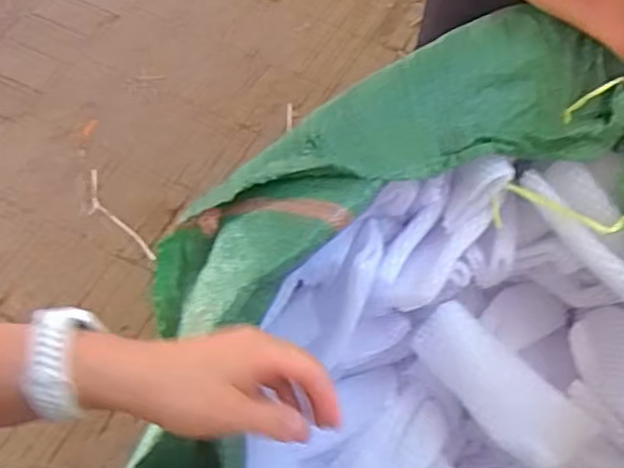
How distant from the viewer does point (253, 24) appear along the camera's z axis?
6.442 ft

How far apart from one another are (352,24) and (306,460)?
1.631 meters

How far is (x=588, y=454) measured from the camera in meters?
0.524

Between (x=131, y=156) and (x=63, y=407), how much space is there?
1.403 m

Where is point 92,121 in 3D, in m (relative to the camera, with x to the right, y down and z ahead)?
(-0.551, -0.286, 1.748)

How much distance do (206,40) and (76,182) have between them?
56.9 centimetres

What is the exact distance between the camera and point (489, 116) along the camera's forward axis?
0.602m

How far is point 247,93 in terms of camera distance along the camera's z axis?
6.032ft

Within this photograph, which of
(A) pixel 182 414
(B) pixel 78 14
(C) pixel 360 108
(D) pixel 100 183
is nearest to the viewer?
(A) pixel 182 414

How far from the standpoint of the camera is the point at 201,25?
6.398 ft

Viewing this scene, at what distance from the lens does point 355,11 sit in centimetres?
203.7

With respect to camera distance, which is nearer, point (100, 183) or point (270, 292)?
point (270, 292)

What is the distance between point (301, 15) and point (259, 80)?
0.926 feet

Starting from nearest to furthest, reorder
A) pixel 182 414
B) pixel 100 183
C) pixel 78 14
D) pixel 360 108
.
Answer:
pixel 182 414
pixel 360 108
pixel 100 183
pixel 78 14

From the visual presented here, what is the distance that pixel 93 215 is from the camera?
1.613m

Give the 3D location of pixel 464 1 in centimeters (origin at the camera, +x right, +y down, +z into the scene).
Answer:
(19.8, -30.2, 84.8)

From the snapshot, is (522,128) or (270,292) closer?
(270,292)

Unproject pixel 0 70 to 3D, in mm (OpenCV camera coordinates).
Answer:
(-796, -422, 1790)

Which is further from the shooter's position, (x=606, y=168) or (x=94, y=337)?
(x=606, y=168)

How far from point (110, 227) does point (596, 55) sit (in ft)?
4.094

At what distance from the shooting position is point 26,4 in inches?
75.53

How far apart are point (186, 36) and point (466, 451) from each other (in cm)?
159.7

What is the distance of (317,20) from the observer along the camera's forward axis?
200.0cm
